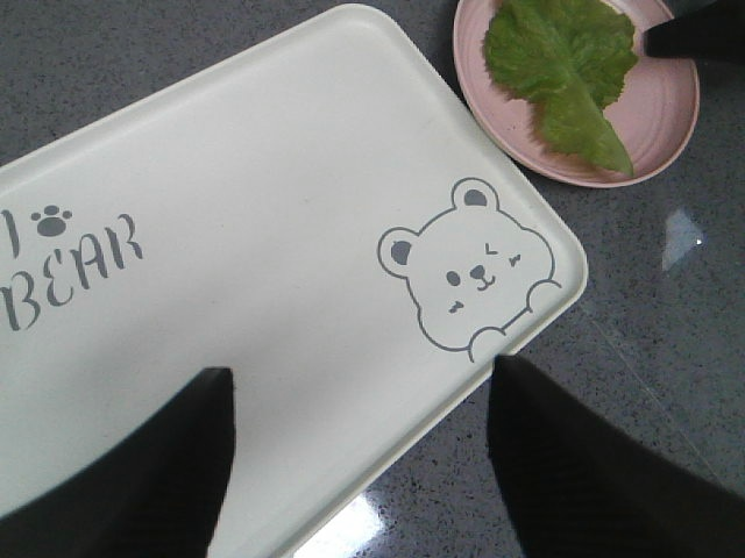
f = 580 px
To shove the leaf toward the middle of the image, which side of it do you press on, left or right?
right

Is the strip of image to the left of the pink plate located at <653, 116> wider than the strip to its right?
yes

Because of the leaf, which side of the frame is the risky lane, right or left?
right

